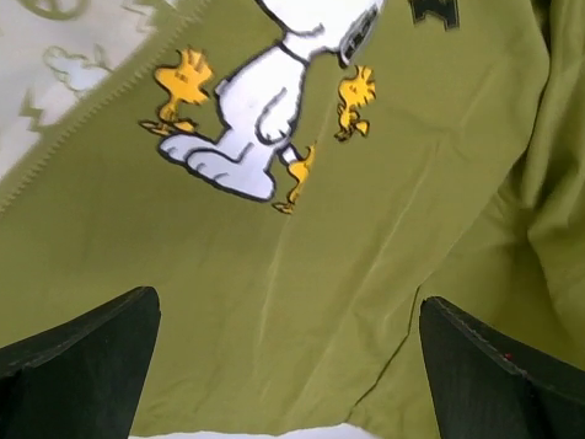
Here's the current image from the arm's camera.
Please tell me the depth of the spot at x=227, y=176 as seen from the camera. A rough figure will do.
about 28 cm
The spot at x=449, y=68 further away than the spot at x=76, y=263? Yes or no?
yes
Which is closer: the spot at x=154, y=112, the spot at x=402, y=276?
the spot at x=154, y=112
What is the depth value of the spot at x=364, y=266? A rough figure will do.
about 37 cm
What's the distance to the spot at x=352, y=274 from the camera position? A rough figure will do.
about 37 cm
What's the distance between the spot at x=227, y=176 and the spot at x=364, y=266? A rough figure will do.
about 14 cm
